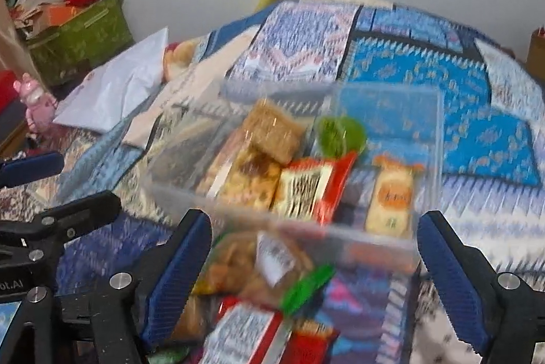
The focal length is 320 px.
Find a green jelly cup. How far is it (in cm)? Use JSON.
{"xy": [340, 134], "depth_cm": 30.2}
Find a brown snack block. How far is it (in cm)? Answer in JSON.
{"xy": [272, 128], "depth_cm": 28.9}
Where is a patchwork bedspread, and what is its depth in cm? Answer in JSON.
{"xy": [493, 144], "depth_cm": 32.5}
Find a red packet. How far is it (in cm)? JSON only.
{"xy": [312, 187], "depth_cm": 26.9}
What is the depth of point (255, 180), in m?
0.29
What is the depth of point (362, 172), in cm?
32.1
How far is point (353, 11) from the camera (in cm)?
55.9
